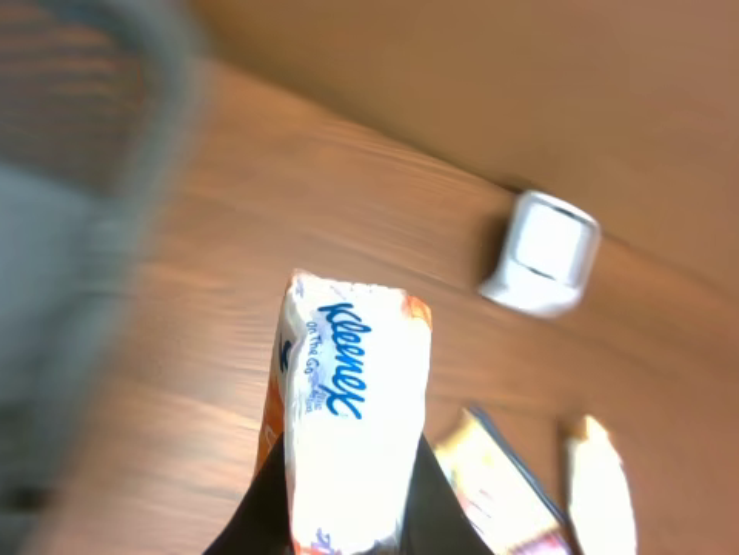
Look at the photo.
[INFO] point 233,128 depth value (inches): 22.2
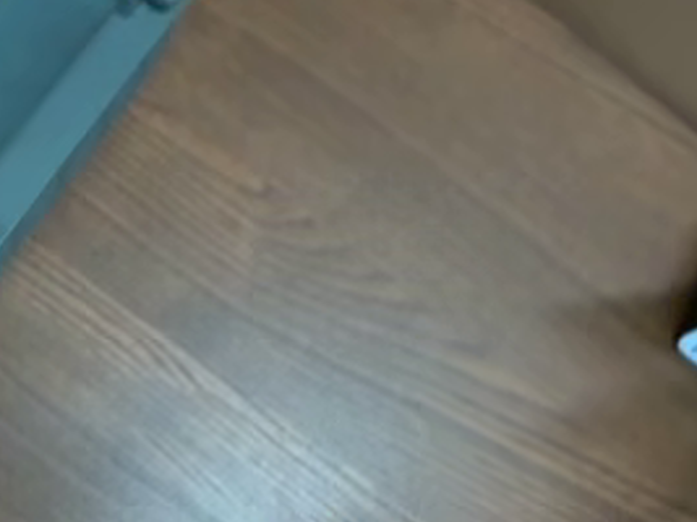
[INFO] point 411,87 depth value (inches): 24.2
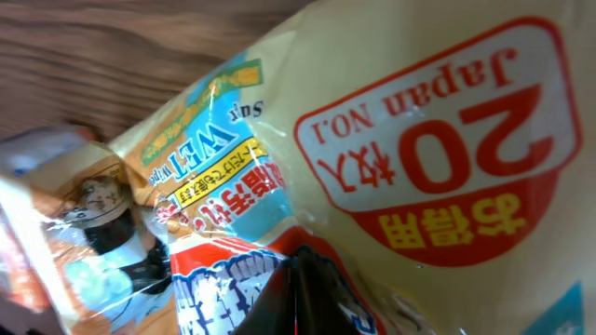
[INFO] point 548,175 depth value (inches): 2.4
